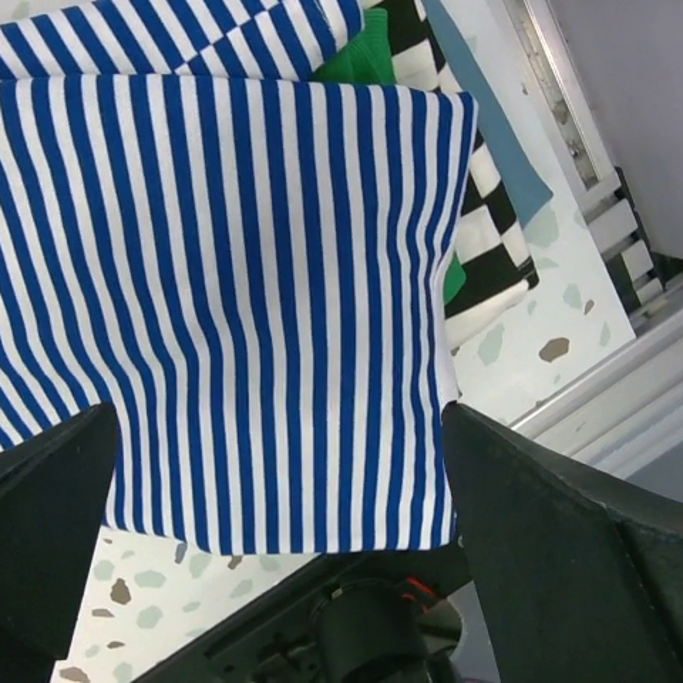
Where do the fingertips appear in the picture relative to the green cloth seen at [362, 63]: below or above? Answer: In the picture, the fingertips are below the green cloth seen at [362, 63].
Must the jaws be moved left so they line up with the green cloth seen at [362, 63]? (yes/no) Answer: no
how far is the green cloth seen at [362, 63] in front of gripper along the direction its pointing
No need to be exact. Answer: Measured along the approach axis, the fingertips are short of the green cloth seen at [362, 63] by 13 cm.
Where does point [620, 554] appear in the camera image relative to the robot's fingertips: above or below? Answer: Point [620, 554] appears below the robot's fingertips in the camera image.
